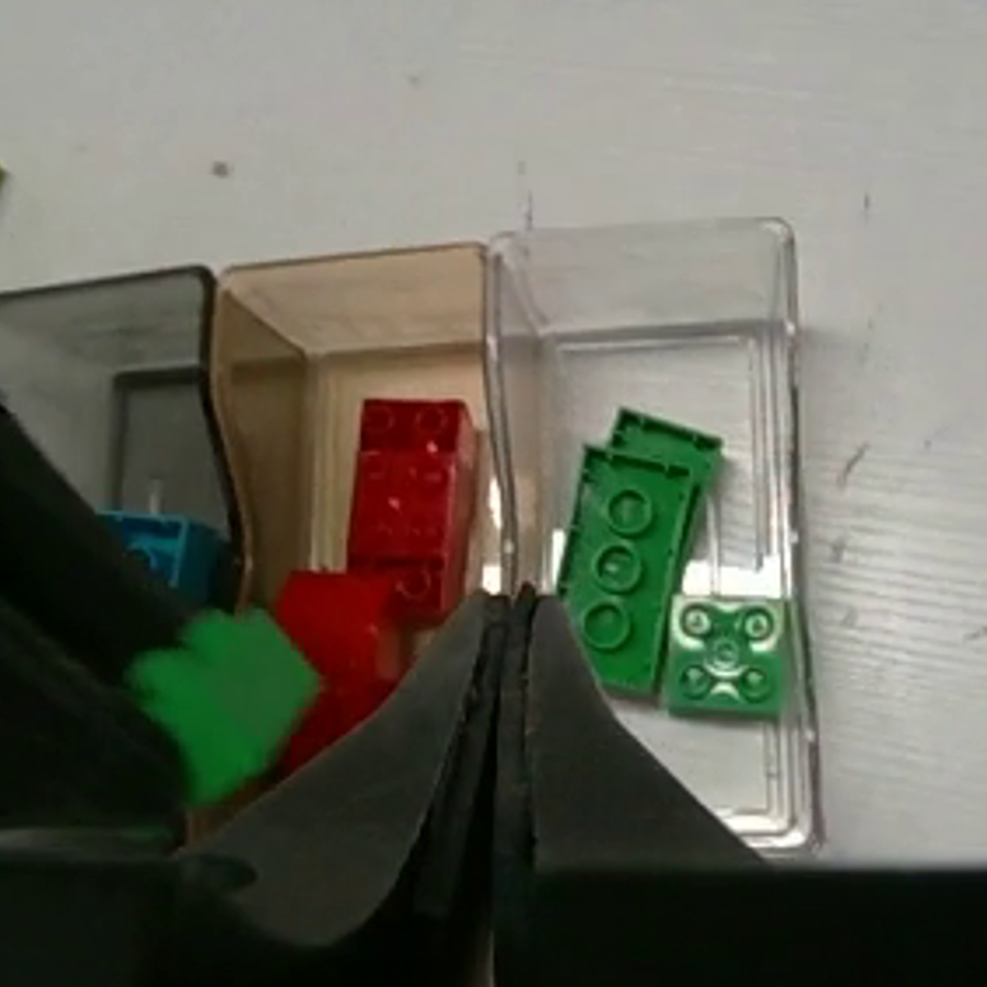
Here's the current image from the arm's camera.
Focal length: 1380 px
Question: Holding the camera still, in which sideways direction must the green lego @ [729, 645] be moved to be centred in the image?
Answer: left

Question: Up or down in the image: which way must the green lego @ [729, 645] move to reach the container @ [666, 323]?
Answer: up

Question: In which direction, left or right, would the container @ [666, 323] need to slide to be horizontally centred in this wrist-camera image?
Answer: left

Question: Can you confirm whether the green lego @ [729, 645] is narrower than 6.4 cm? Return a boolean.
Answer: true

